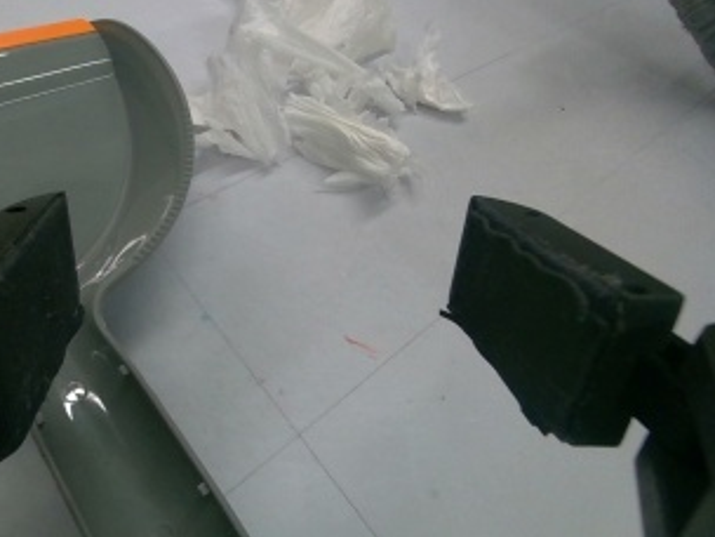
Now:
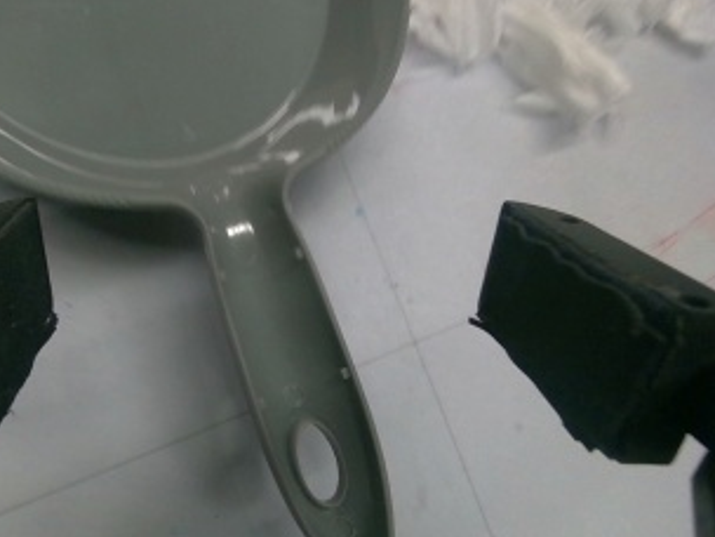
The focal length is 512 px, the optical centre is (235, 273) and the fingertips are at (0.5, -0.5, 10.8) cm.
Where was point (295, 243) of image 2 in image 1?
[118, 361]
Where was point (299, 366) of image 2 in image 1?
[160, 497]
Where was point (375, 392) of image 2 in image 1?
[267, 503]
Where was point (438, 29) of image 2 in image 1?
[235, 139]
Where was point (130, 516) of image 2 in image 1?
out of view
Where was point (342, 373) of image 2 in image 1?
[200, 489]
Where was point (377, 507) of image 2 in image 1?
out of view
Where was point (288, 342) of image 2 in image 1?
[141, 475]
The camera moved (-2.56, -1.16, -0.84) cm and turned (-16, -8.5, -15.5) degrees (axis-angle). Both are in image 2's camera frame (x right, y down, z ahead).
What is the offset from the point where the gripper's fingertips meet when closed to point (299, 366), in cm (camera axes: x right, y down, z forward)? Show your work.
Same point in image 1: (160, 497)
Lens distortion: small
With the camera's turn undone = (160, 497) rotated by (16, 8.5, 15.5) degrees = (205, 325)
Shift in x = 205 − 299 = -94 px
Pixels from centre = 205 − 235 = -30 px
Depth = (focal length × move right − pixels from centre × move ahead) ÷ shift = (512 × (-2.56) − (-30) × (-0.84)) ÷ (-94) = (-1310.72 − 25.2) ÷ (-94) = -1335.92 ÷ (-94) = 14.2 cm
Right of the camera = (x − centre x) × depth ÷ focal length = (299 − 235) × 14.2 ÷ 512 = 1.8 cm
Down from the camera = (y − centre y) × depth ÷ focal length = (366 − 273) × 14.2 ÷ 512 = 2.6 cm
From the fingertips = (right, down, depth) − fingertips = (1.8, 2.6, 14.2) − (0.5, -0.5, 10.8) = (1.3, 3.1, 3.4) cm
Would the fingertips close on that exact spot? no
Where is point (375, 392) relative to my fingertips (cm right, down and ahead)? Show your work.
Same point in image 1: (267, 503)
Lens distortion: small
With the camera's turn undone = (267, 503) rotated by (16, 8.5, 15.5) degrees = (298, 360)
Shift in x = 298 − 375 = -77 px
Pixels from centre = 298 − 235 = 63 px
Depth = (focal length × move right − pixels from centre × move ahead) ÷ shift = (512 × (-2.56) − 63 × (-0.84)) ÷ (-77) = (-1310.72 − (-52.92)) ÷ (-77) = -1257.8 ÷ (-77) = 16.3 cm
Right of the camera = (x − centre x) × depth ÷ focal length = (375 − 235) × 16.3 ÷ 512 = 4.5 cm
Down from the camera = (y − centre y) × depth ÷ focal length = (392 − 273) × 16.3 ÷ 512 = 3.8 cm
From the fingertips = (right, down, depth) − fingertips = (4.5, 3.8, 16.3) − (0.5, -0.5, 10.8) = (4.0, 4.3, 5.5) cm
Would the fingertips close on that exact spot? no
